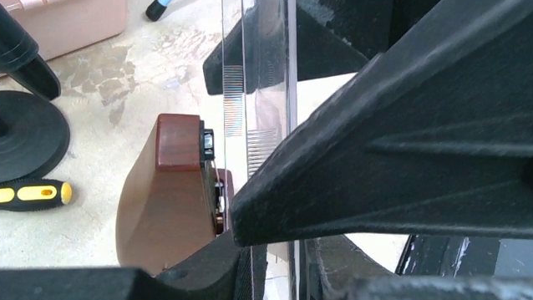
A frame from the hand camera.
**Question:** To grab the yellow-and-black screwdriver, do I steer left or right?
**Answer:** left

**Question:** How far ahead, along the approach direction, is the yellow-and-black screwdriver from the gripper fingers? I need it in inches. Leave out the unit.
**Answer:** 3.9

